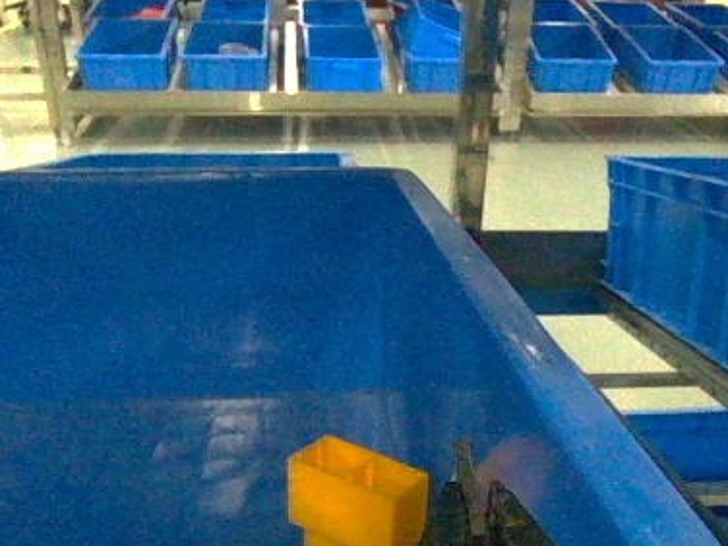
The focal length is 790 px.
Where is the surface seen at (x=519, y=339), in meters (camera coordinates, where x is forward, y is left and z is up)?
(0.236, -0.048, -0.020)

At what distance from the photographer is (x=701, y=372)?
2.375 feet

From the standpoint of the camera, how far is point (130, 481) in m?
0.476

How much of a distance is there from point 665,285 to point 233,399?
1.598ft

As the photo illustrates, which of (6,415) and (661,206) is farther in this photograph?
(661,206)

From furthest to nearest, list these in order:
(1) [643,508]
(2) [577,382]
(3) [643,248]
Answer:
(3) [643,248]
(2) [577,382]
(1) [643,508]

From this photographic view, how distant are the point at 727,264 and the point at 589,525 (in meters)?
0.592

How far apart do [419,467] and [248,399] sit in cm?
20.5

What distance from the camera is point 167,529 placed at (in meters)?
0.430

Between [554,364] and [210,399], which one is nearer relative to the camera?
[554,364]

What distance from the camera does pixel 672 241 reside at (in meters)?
0.798

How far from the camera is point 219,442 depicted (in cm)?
51.6

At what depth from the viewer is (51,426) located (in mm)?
536

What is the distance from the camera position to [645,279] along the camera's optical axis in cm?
86.8

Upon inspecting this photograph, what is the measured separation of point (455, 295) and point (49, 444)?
337mm

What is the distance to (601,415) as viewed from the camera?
0.189 meters

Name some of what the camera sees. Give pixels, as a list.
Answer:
- blue bin (0, 303)

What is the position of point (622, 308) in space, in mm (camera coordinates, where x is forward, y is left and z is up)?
(936, -314, -43)
